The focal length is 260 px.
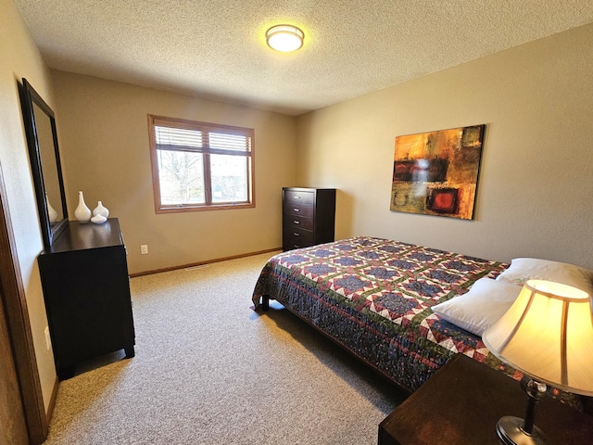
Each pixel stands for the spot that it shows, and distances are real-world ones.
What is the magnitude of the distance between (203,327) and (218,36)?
8.04ft

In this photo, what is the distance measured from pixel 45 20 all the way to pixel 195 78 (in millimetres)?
1262

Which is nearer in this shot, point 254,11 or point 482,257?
point 254,11

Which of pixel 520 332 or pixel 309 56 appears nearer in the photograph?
pixel 520 332

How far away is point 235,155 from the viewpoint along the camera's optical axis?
13.4 ft

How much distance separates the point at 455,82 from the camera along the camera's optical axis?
263cm

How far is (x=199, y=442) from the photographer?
129cm

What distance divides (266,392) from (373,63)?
2.96m

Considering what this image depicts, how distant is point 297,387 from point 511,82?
9.97 ft

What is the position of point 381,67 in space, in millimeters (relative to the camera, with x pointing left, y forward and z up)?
(-869, 2646, 1592)

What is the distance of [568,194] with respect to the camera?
2.07 m

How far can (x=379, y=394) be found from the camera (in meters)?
1.61

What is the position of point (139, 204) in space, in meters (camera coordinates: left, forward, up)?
(2.05, 3.36, 0.24)

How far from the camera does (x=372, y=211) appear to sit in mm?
3576

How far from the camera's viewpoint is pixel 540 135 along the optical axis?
7.13ft

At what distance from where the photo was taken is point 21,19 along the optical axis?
1.83m

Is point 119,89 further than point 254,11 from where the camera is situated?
Yes

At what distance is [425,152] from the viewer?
2.91m

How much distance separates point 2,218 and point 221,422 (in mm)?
1429

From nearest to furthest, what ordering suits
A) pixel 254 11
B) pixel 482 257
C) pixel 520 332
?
pixel 520 332, pixel 254 11, pixel 482 257

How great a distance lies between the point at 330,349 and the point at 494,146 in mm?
2377

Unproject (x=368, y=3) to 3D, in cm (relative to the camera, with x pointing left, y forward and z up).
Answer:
(-47, 170, 145)

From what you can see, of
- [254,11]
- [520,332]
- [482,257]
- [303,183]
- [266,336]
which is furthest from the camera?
[303,183]
